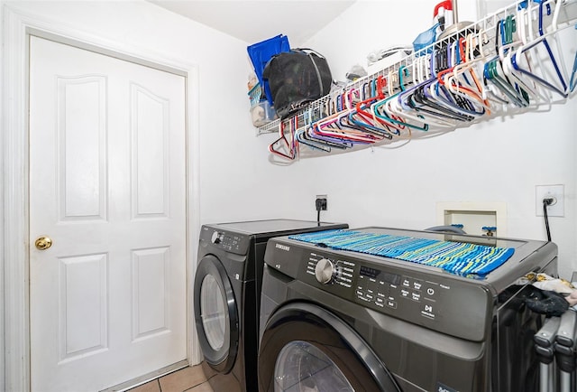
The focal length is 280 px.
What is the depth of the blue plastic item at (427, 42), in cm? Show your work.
Endpoints: (412, 44), (439, 26)
Physical size: about 12.8 cm
Size in pixels = sqrt((439 - 412)^2 + (44 - 26)^2) = 32 px
Depth = focal length * physical size / size in pixels = 280 * 12.8 / 32 = 112.0 cm
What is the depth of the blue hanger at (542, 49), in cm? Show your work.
Endpoints: (548, 0), (560, 96)
Physical size: about 25.2 cm
Size in pixels = sqrt((560 - 548)^2 + (96 - 0)^2) = 97 px
Depth = focal length * physical size / size in pixels = 280 * 25.2 / 97 = 72.7 cm
